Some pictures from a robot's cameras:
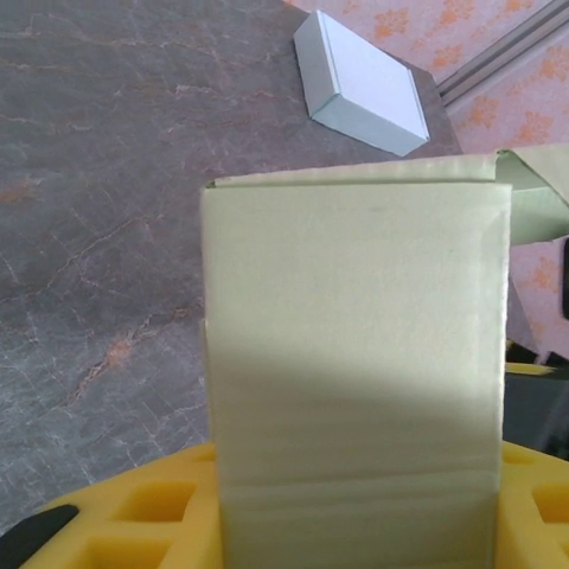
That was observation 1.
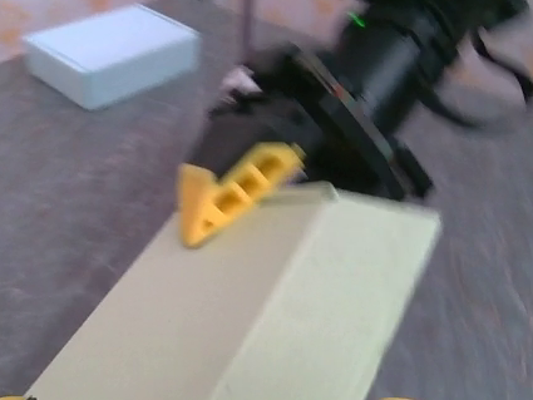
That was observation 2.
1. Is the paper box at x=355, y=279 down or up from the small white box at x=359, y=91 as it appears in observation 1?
down
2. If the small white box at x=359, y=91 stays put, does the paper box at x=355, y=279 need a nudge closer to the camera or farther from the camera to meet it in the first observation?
farther
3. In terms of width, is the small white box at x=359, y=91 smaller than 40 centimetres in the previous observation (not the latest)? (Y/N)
Y
